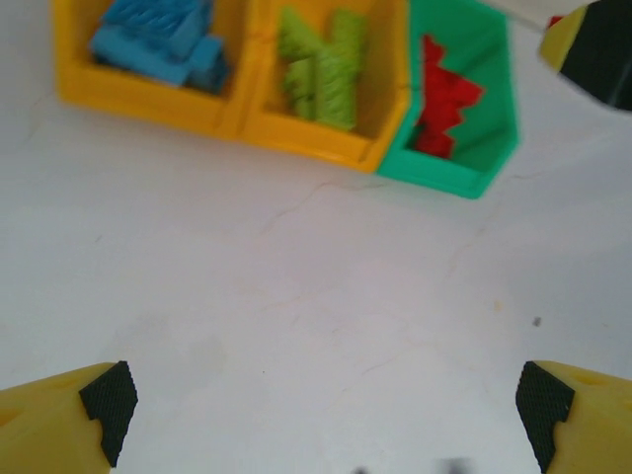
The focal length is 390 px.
the spot at pixel (x=253, y=317) depth:
30 centimeters.
the spot at pixel (x=124, y=301) range from camera:
27 centimeters.
the spot at pixel (x=329, y=297) camera distance:
33 centimeters.
more remote of the spot at pixel (x=512, y=335) and the spot at pixel (x=176, y=426):
The spot at pixel (x=512, y=335).
estimated depth of the spot at pixel (x=431, y=349):
36 centimeters.
3D dist the spot at pixel (x=253, y=317) to the spot at pixel (x=124, y=301):
9 centimeters.
sensor-to-spot at pixel (x=335, y=171) distance:
36 centimeters.
